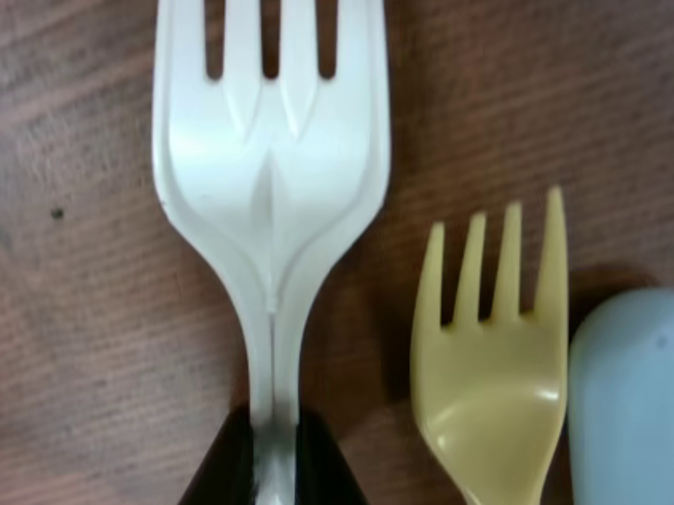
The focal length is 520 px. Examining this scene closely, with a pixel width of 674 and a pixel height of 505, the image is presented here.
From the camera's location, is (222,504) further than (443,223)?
No

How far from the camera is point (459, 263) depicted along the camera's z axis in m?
0.086

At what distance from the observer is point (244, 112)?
0.069m

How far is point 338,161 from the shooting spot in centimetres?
7.1

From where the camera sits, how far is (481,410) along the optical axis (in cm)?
9.2

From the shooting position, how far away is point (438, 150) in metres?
0.079

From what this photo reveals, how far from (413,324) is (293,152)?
0.120 feet

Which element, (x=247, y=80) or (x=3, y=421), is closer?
(x=247, y=80)

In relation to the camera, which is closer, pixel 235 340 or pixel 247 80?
pixel 247 80

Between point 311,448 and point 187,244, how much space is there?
0.037 metres

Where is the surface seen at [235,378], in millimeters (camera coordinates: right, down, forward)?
(-19, 23, 92)

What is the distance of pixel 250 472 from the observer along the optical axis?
0.234 feet

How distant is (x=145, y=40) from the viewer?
69 millimetres

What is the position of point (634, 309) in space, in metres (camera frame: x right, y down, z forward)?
(0.047, 0.009, 0.088)

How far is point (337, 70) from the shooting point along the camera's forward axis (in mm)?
69

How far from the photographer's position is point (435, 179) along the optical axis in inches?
3.19

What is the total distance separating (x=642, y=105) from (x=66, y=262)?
91mm

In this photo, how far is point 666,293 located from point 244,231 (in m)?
0.069

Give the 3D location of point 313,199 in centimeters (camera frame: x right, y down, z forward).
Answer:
(-0.4, -0.7, 7.2)
